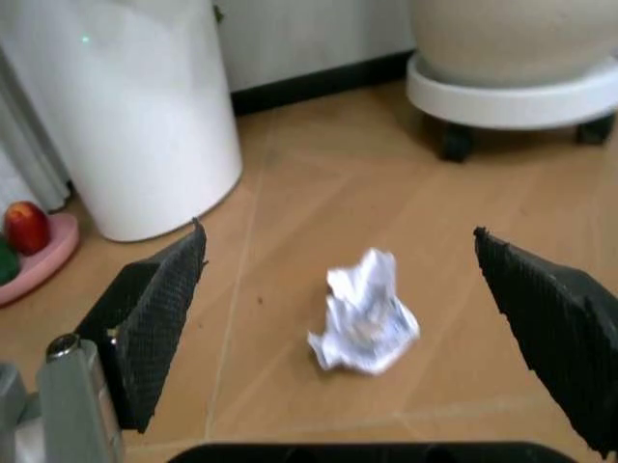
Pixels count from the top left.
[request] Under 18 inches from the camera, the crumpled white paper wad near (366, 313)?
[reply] Yes
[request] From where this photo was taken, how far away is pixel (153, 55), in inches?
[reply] 19.8 inches
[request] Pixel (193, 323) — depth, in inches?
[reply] 17.9 inches
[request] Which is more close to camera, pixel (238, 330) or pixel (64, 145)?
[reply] Pixel (238, 330)
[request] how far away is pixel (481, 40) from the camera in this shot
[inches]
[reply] 19.6 inches
